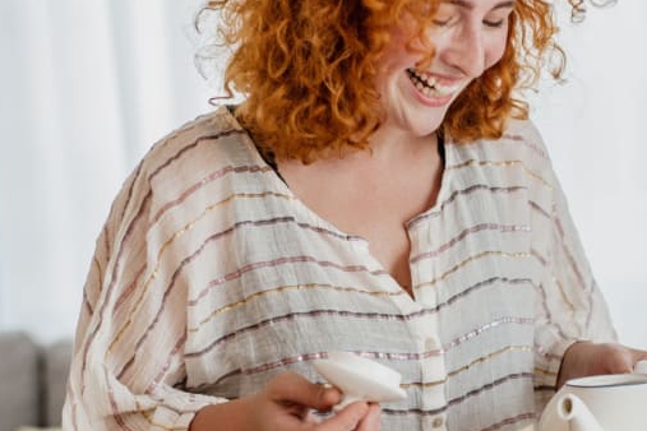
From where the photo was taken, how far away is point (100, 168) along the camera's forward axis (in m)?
3.89

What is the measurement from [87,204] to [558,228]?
2.63 meters

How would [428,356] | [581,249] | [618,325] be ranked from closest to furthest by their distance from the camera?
[428,356] < [581,249] < [618,325]

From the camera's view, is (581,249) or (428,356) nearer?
(428,356)

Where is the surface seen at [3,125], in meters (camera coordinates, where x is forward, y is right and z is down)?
(3.92, -0.87, -0.25)

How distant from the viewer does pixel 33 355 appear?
381cm

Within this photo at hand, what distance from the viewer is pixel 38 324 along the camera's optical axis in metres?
3.96

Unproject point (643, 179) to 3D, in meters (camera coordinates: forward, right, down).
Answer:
(3.69, 0.85, -0.10)

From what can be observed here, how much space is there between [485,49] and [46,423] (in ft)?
9.23

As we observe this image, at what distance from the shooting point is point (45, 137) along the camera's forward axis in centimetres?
390

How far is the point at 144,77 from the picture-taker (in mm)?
3880

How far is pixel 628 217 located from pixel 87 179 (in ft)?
4.84

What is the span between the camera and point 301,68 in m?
1.26

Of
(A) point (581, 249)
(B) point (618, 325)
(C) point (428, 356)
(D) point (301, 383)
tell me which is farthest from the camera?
(B) point (618, 325)

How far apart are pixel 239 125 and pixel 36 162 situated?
2713 mm

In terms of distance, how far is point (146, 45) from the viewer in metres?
3.88

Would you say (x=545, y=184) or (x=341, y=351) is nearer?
(x=341, y=351)

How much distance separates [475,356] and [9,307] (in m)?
2.87

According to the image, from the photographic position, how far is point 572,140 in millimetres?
3710

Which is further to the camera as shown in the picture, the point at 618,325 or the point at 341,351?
the point at 618,325

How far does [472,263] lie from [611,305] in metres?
2.56

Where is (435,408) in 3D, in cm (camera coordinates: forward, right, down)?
(122, 10, 17)

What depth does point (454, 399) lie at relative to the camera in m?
1.25
